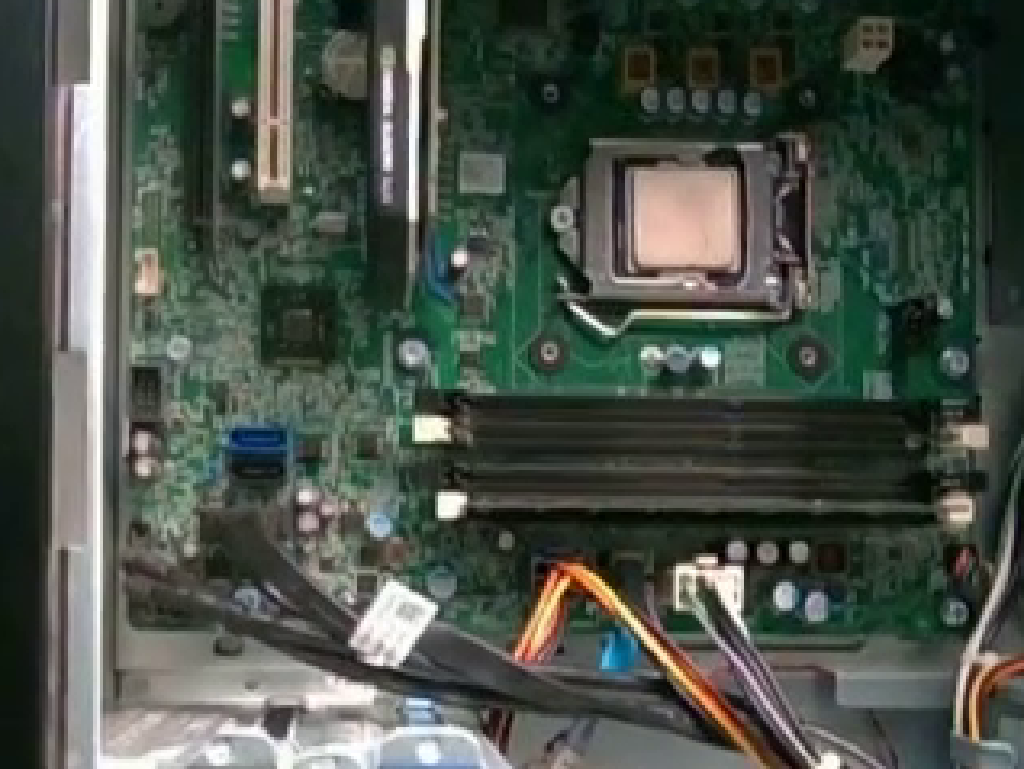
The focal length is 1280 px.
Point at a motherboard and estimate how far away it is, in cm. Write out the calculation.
Position in the image: (552, 188)
Edges: (127, 207), (974, 217)
Size in pixels = √((974 − 127)² + (217 − 207)²) = 847 px
Actual size ≈ 24.5 cm
Distance = focal length × actual size ÷ size in pixels = 1280 × 24.5 ÷ 847 = 37.0 cm
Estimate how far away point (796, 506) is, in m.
0.352
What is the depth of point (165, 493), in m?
0.358
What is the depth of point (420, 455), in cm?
36.1
